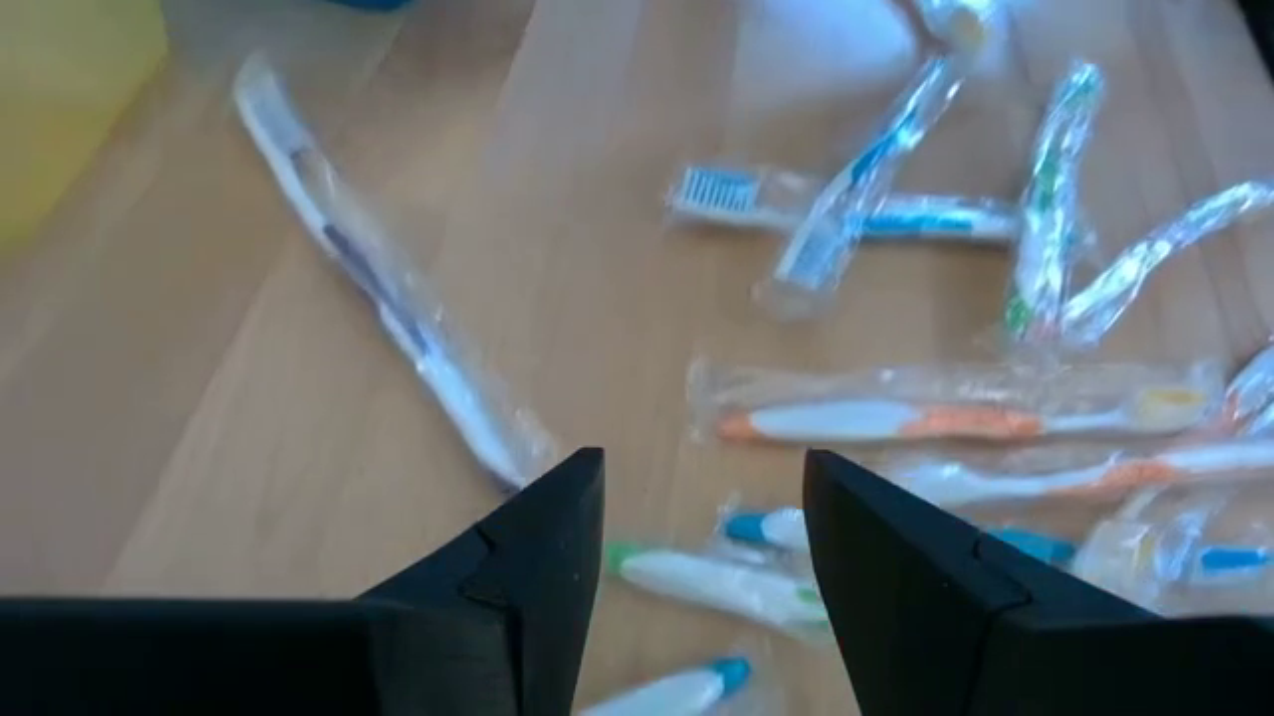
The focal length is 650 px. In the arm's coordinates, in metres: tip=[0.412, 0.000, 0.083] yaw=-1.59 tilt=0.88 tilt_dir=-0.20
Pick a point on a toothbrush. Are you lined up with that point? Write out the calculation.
Toothbrush: at (713, 687)
Where the gripper would land if it went straight down: (619, 571)
Error right in the image ≈ 0.027 m
Error up in the image ≈ -0.028 m
Image right, in the arm's axes = (cos(yaw), sin(yaw)) = (cos(-1.59), sin(-1.59)) = (-0.019, -1.000)
Image up, in the arm's axes = (-sin(yaw), cos(yaw)) = (1.000, -0.019)
Move = error right · image right + error up · image up = 0.027 · (-0.019, -1.000) + (-0.028) · (1.000, -0.019) = (-0.029, -0.026) m
New position = tip + move = (0.412, 0.000) + (-0.029, -0.026) = (0.383, -0.026) m
Distance to move = √((-0.029)² + (-0.026)²) = 0.039 m
Lined up (within 0.02 m)? 0.039 ≥ 0.02, so no
